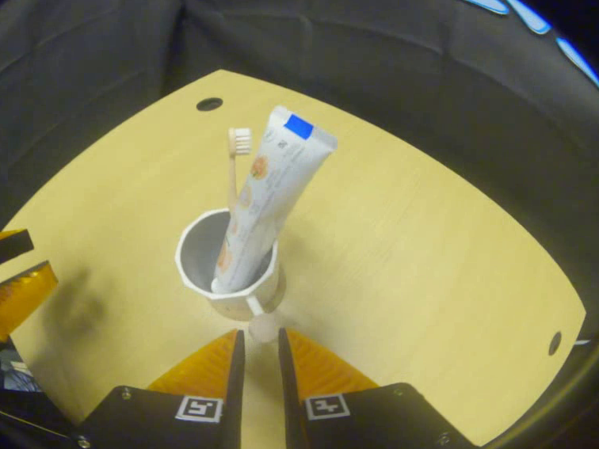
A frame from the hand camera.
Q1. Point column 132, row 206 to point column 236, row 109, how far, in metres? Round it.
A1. 0.30 m

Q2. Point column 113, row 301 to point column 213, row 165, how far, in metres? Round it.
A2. 0.27 m

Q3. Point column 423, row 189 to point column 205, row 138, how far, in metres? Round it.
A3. 0.37 m

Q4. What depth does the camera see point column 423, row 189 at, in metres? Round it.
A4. 0.37 m

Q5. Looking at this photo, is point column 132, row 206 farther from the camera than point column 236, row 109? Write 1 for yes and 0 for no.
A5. 0

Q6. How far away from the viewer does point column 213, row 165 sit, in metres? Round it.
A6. 0.38 m

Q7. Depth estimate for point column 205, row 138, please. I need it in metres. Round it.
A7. 0.42 m

